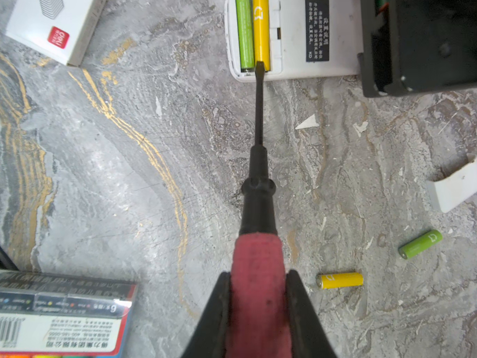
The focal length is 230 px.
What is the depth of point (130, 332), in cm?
17.7
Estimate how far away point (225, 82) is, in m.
0.167
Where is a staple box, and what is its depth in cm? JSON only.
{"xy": [59, 5], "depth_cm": 12.5}
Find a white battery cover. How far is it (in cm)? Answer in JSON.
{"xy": [454, 187], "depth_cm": 21.8}
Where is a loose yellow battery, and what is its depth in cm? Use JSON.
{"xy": [339, 280], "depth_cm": 20.7}
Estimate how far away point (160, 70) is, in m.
0.156
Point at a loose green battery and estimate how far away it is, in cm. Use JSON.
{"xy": [419, 244], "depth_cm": 22.4}
